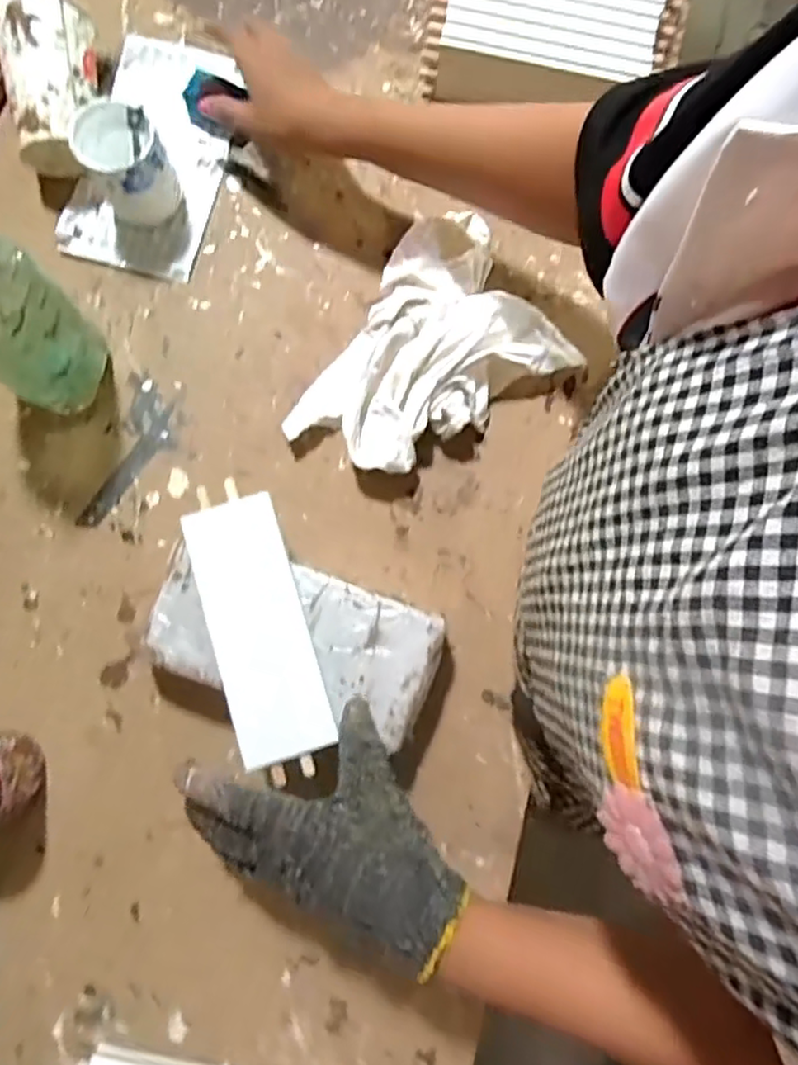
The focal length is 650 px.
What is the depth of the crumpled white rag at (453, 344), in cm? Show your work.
Opposite edges: (292, 444), (505, 291)
Real size ≈ 21.6 cm
Apparent size = √((505 − 292)² + (444 − 291)²) = 262 px
Depth = focal length × real size ÷ apparent size = 650 × 21.6 ÷ 262 = 53.6 cm
